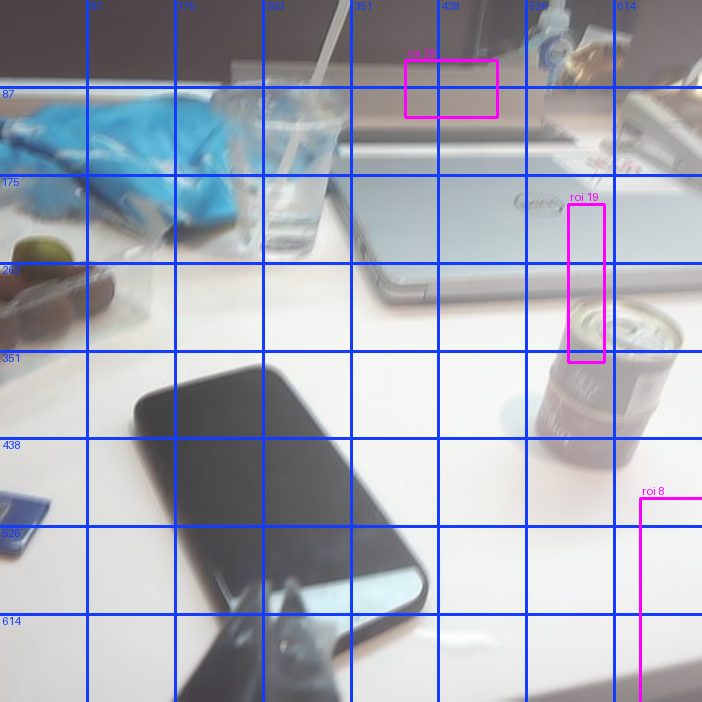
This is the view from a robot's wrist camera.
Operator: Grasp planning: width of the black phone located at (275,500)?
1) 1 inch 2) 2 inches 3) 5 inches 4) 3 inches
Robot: 4)
